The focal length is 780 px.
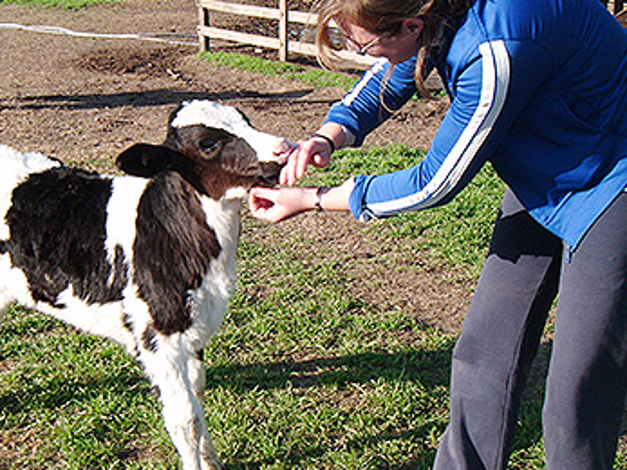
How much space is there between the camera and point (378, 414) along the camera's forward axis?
12.8ft

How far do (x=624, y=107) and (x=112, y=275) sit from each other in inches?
80.7

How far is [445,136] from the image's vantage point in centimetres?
239

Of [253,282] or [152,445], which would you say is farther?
[253,282]

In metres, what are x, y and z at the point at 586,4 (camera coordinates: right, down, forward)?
(0.84, -0.71, 2.40)

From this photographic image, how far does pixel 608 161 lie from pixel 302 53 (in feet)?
32.7

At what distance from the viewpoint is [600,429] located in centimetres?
270

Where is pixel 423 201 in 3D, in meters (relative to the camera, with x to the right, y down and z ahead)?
(0.35, -0.11, 2.46)

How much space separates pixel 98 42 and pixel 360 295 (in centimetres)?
1020

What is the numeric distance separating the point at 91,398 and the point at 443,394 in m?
1.84

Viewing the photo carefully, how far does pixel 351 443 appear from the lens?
3731mm

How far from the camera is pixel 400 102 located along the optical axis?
9.80 feet

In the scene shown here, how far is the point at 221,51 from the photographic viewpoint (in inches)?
507

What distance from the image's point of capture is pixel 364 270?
549cm

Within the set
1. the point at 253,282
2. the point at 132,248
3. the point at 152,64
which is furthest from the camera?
the point at 152,64

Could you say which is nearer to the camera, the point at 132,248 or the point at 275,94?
the point at 132,248

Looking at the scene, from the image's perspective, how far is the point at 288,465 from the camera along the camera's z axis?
11.8ft

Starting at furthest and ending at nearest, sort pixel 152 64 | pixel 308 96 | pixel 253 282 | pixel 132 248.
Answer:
1. pixel 152 64
2. pixel 308 96
3. pixel 253 282
4. pixel 132 248

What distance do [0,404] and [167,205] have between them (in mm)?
1587

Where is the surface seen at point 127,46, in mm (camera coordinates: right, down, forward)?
(-3212, -3258, 13357)

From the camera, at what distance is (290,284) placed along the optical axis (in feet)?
17.1

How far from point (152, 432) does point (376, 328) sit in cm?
158

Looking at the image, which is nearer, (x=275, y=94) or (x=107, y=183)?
(x=107, y=183)
